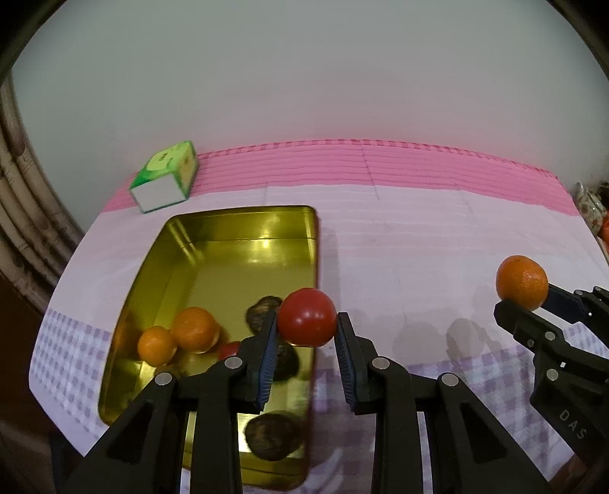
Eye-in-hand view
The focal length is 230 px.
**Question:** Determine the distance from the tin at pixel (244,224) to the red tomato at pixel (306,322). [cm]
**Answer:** 17.5 centimetres.

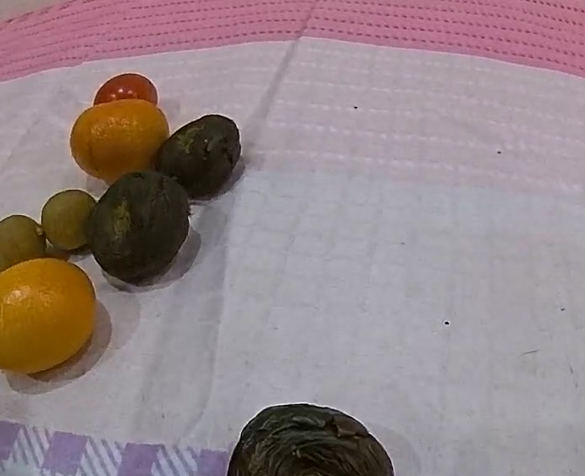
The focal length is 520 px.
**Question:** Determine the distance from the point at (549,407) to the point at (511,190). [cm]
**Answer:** 9.4 centimetres.

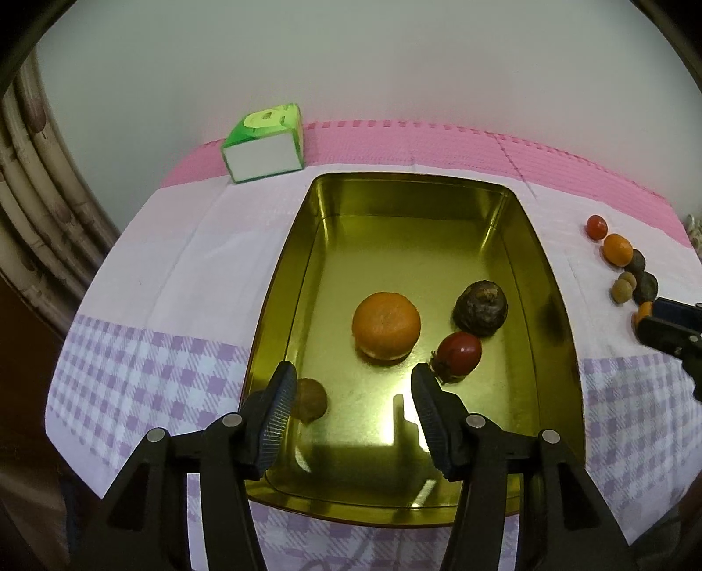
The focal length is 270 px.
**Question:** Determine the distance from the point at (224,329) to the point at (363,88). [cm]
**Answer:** 41.2 centimetres.

